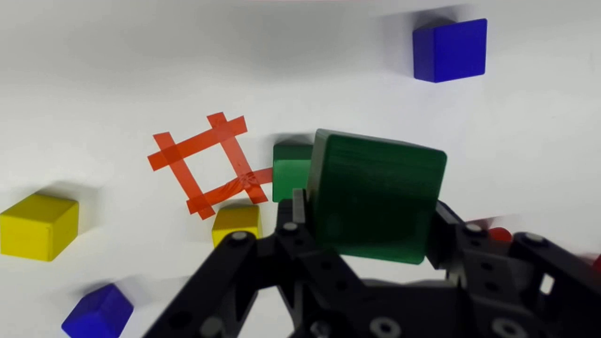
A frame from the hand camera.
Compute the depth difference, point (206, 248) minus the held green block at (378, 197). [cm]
~26.8 cm.

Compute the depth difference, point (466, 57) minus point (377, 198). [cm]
~16.2 cm.

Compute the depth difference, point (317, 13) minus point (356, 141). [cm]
~18.8 cm.

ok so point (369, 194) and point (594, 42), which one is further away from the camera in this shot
Point (594, 42).

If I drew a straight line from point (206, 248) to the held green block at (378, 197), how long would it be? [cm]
~31.8 cm.

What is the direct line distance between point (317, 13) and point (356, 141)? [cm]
~23.7 cm.

